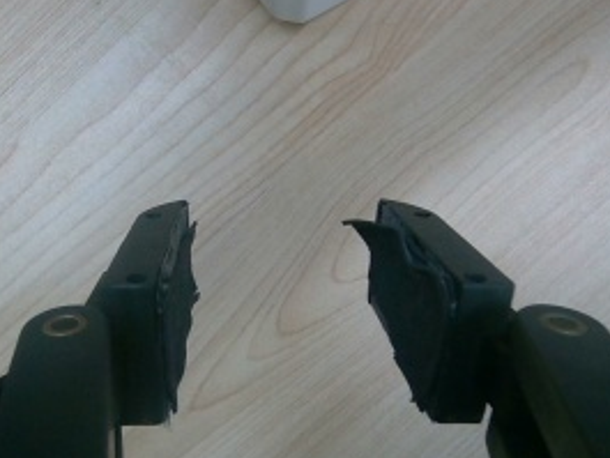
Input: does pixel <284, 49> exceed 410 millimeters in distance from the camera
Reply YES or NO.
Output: NO
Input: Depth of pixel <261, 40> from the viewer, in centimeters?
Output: 20.3 centimeters
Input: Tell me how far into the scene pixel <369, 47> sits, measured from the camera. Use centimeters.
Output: 20.5 centimeters
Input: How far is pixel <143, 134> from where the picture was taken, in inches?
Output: 7.8 inches
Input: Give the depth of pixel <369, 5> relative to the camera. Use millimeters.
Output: 206 millimeters
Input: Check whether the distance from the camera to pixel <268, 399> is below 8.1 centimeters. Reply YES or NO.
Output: NO
